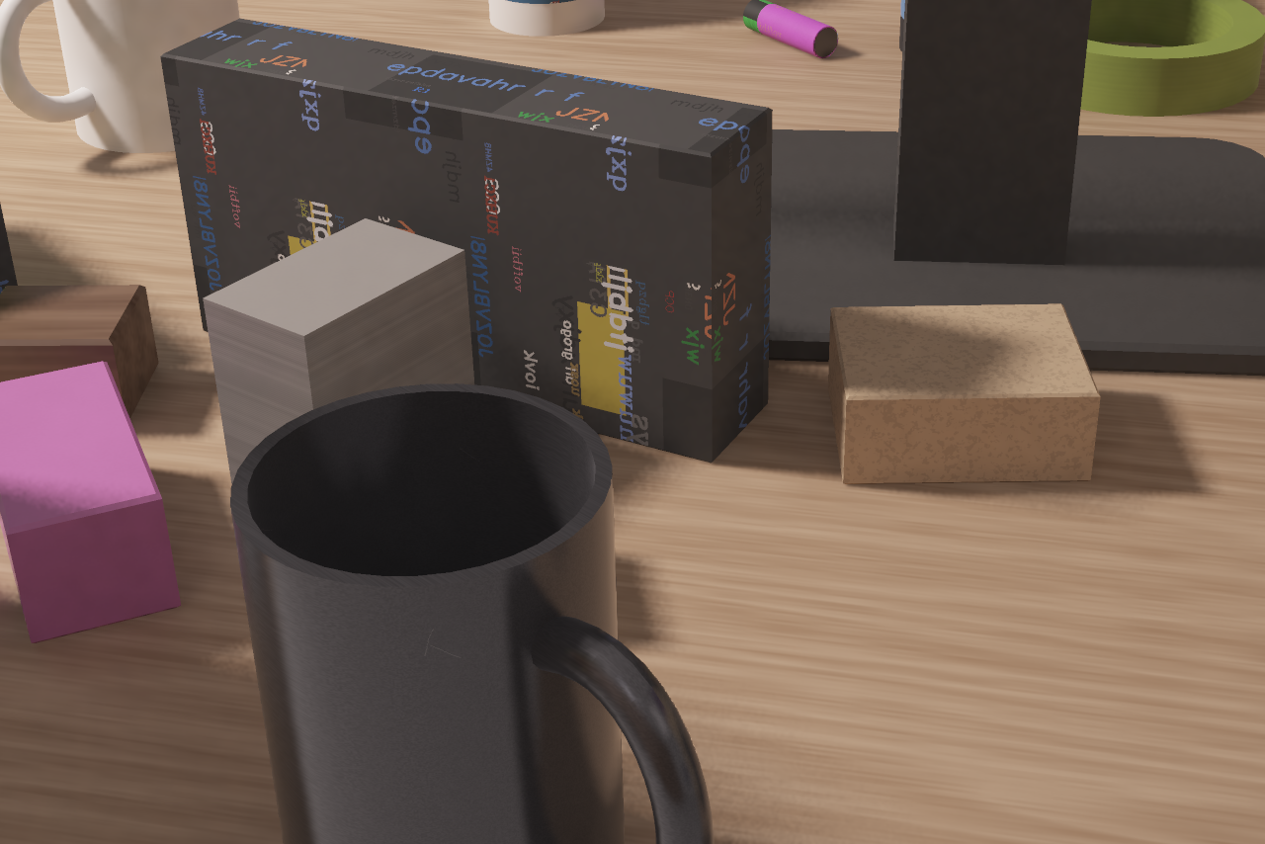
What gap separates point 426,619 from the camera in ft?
1.03

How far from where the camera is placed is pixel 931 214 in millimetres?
609

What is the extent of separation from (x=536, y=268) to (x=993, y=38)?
16.4 centimetres

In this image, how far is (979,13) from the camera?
57.4 centimetres

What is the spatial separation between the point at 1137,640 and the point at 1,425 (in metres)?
0.29

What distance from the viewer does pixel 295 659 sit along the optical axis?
1.071 ft

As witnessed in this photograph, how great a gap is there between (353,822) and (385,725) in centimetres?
2.6

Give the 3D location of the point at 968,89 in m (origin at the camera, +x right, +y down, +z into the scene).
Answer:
(0.104, -0.104, 0.586)

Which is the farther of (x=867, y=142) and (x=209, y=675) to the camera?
(x=867, y=142)

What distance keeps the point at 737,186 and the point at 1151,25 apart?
1.276ft

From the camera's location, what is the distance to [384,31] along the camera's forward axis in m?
0.86

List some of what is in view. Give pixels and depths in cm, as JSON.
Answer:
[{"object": "block", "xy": [79, 333], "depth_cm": 54.5}, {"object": "battery", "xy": [791, 28], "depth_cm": 82.0}]

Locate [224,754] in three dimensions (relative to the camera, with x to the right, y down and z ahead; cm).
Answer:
(-9.3, 7.5, 42.8)

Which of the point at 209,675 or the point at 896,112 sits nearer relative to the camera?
the point at 209,675

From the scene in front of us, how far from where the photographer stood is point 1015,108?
588 mm

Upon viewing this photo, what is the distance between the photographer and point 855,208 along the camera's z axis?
655 mm

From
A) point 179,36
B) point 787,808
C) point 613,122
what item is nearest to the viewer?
point 787,808

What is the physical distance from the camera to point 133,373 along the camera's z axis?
1.842 feet
